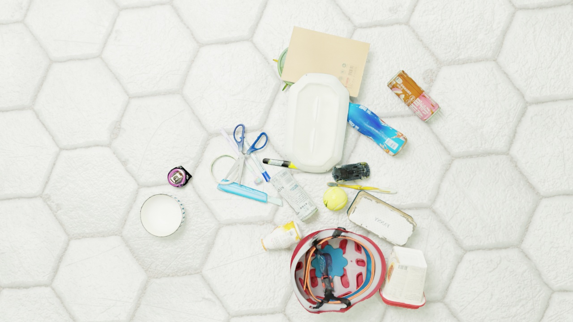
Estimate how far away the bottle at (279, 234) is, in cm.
110.7
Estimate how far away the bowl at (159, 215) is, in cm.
112.4
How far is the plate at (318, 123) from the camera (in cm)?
107.7
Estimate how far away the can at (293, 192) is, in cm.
110.9
